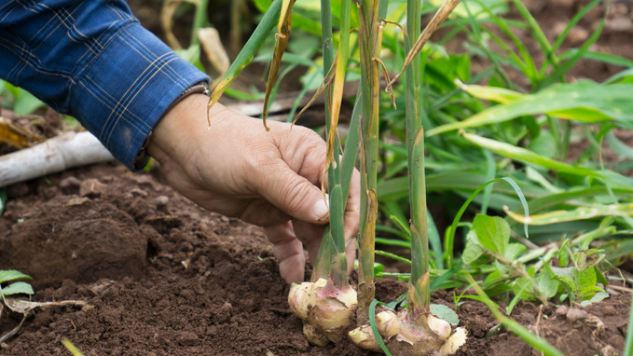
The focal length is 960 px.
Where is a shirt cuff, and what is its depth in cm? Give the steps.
Location: (130, 91)
Edges: (101, 140), (162, 43)
Apparent size = sqrt((162 - 101)^2 + (140 - 43)^2) = 115 px
True size ≈ 8.7 cm
Distance = focal length * true size / apparent size = 960 * 8.7 / 115 = 72.6 cm
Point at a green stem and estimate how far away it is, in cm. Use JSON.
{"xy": [416, 148], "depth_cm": 58.1}
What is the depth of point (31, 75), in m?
0.745
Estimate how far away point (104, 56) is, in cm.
73.3
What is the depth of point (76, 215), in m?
0.771
